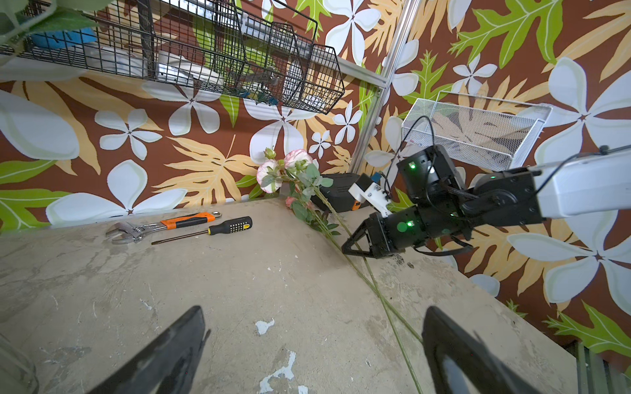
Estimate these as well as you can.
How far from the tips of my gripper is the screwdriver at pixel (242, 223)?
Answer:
roughly 433 millimetres
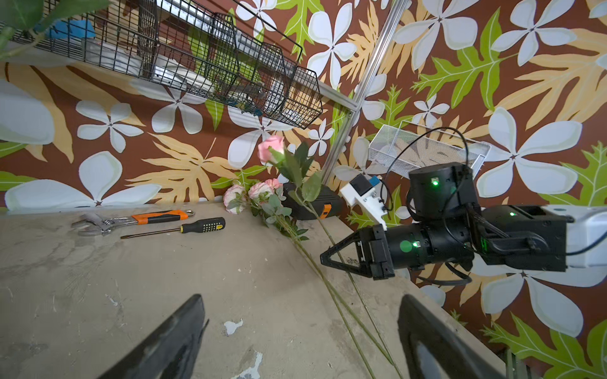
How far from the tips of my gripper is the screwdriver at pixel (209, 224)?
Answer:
roughly 440 millimetres
